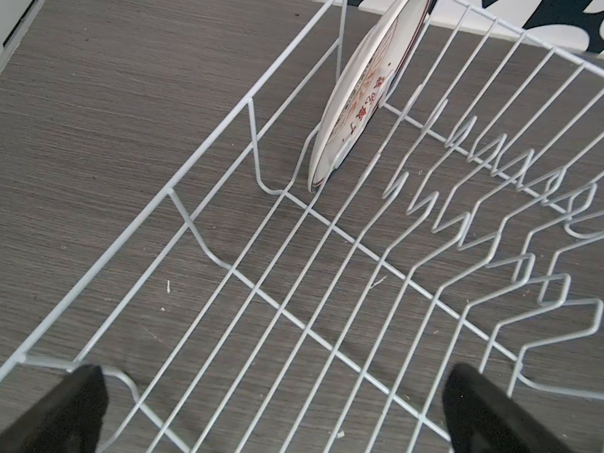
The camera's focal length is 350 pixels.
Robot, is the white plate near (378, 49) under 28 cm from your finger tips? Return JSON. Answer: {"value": true}
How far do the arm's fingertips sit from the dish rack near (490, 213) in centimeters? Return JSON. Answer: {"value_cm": 34.4}
